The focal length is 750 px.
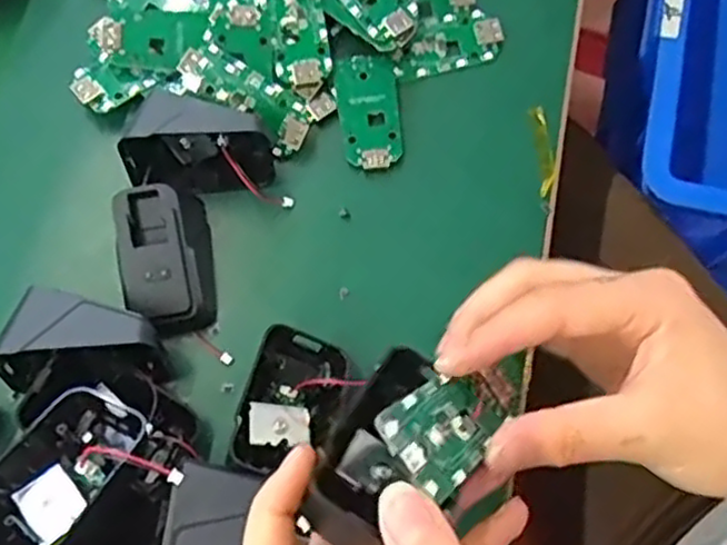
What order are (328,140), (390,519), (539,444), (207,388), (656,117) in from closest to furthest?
(390,519), (539,444), (207,388), (328,140), (656,117)

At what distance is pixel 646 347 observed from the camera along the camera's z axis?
0.256 meters

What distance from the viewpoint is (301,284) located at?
36.5 cm

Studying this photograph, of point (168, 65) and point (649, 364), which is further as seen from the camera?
point (168, 65)

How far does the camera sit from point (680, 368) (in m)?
0.252

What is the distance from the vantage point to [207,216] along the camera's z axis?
1.233ft

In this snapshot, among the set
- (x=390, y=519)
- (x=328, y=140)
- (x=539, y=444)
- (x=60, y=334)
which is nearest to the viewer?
(x=390, y=519)

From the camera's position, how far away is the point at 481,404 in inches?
10.31

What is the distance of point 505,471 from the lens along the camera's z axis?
248mm

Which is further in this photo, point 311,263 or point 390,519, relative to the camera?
point 311,263

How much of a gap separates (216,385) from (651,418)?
0.193 m

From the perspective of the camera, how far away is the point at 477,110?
39.4cm

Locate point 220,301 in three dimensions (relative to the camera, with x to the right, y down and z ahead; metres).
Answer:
(-0.069, 0.014, 0.364)

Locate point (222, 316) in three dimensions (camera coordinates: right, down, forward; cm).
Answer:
(-6.8, 2.1, 36.1)

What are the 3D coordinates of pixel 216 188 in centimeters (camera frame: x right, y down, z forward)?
(-7.4, -4.2, 37.8)

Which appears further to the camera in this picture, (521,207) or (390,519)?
(521,207)

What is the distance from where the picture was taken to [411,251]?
1.235ft

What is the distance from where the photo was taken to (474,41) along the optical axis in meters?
0.403

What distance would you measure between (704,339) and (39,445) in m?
0.256

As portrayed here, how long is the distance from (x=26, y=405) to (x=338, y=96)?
0.210 meters

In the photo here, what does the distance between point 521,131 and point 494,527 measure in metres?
0.215

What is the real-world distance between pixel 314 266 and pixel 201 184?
7.1 cm

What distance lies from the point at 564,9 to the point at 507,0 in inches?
1.25
